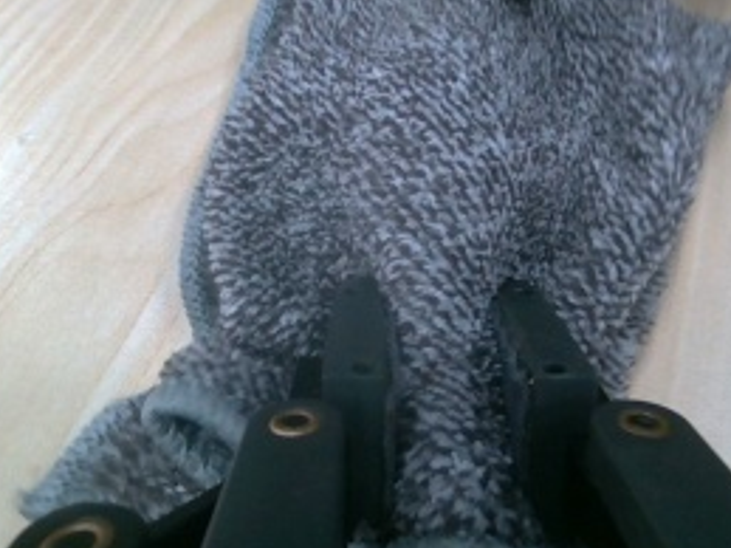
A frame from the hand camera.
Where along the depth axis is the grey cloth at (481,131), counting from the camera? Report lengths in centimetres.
Estimated at 10.8 cm.

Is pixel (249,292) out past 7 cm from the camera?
Yes.

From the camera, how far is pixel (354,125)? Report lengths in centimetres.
Close to 11.0 cm.

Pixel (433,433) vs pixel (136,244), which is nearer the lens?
Going with pixel (433,433).

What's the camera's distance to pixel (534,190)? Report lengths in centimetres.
About 10.6 cm.

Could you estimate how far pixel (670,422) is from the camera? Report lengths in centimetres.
6.8 cm from the camera.

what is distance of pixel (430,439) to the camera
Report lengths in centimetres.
Approximately 8.0 cm.

